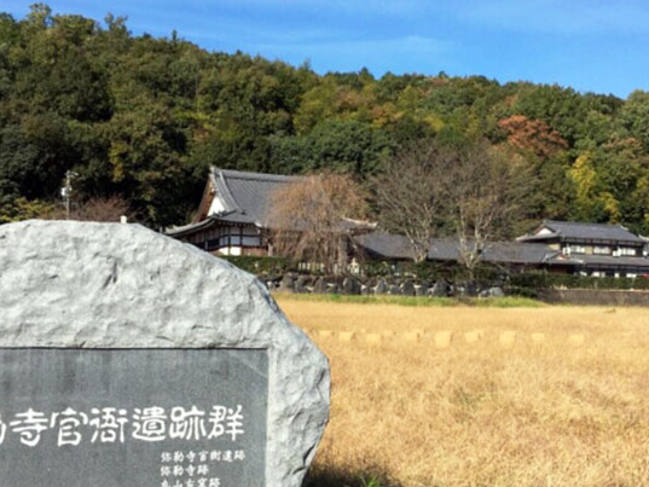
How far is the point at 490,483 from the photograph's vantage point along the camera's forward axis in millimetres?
4630

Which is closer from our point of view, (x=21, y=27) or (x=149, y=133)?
(x=149, y=133)

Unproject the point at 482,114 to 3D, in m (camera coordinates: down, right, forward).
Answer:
(-9.85, 12.07, 60.08)

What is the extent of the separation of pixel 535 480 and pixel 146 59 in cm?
5230

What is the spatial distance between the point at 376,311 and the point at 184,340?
20168 mm

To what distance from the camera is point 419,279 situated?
34.8m

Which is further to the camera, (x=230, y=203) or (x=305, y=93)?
(x=305, y=93)

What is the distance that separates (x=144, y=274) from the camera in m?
3.67

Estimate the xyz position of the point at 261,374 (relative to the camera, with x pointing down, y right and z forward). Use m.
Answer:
(0.62, -0.30, 3.78)

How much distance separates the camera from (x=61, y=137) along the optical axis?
3909cm

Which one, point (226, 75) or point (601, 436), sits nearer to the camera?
point (601, 436)

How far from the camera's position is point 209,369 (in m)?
3.74

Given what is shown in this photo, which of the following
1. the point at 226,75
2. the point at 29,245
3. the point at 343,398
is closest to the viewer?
the point at 29,245

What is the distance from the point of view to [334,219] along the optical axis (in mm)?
35015

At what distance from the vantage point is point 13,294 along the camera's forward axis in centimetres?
354

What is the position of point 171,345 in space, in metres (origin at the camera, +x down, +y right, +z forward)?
(0.47, -0.71, 3.69)

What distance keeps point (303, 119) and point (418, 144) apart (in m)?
11.3

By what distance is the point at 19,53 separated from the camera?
44.9 metres

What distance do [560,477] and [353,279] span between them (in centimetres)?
2865

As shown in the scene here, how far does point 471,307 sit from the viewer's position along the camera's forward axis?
28529mm

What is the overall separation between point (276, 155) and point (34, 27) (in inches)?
762

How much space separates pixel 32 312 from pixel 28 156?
3646 cm

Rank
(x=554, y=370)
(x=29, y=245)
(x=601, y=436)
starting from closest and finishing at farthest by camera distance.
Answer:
(x=29, y=245)
(x=601, y=436)
(x=554, y=370)
